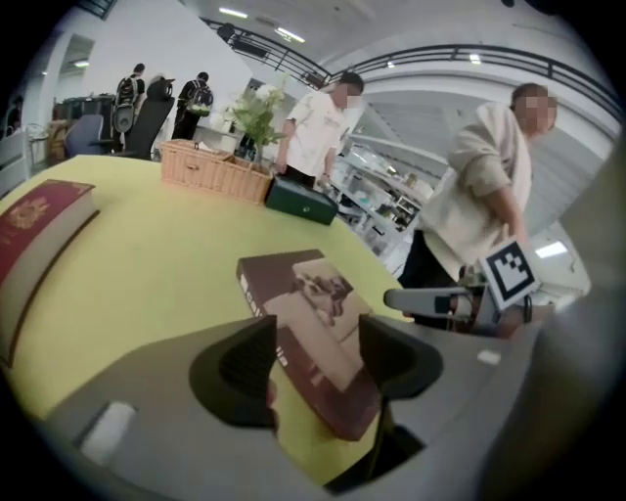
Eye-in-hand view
depth at the brown book at (313, 302): 19 centimetres
closest between pixel (385, 118) and pixel (199, 154): Pixel (199, 154)
farther target (pixel (185, 178), pixel (228, 240)): Pixel (185, 178)
pixel (195, 157) distance to camera: 27 centimetres
pixel (400, 136) camera depth: 301 centimetres
lens-to-pixel (210, 248) distance: 21 centimetres
